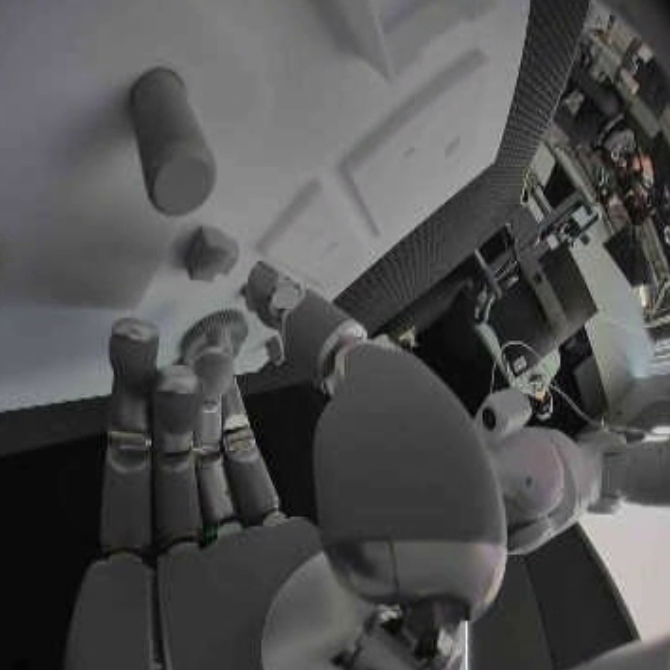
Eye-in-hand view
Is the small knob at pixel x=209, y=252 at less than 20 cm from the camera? yes
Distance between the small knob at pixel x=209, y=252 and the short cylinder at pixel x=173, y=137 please 7.9 cm
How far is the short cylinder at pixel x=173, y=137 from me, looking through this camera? 4.0 cm
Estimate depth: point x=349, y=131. 12.6 cm
